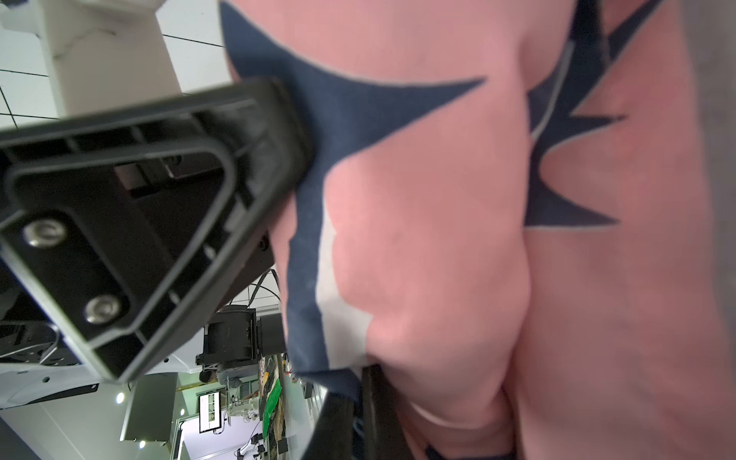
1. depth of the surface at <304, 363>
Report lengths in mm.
roughly 83mm
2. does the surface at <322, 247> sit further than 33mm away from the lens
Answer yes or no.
yes
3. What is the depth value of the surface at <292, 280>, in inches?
roughly 3.1in
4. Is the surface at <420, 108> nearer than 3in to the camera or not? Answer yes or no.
yes
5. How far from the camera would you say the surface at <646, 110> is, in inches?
roughly 1.9in
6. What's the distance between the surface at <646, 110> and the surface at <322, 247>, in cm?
roughly 7.4cm
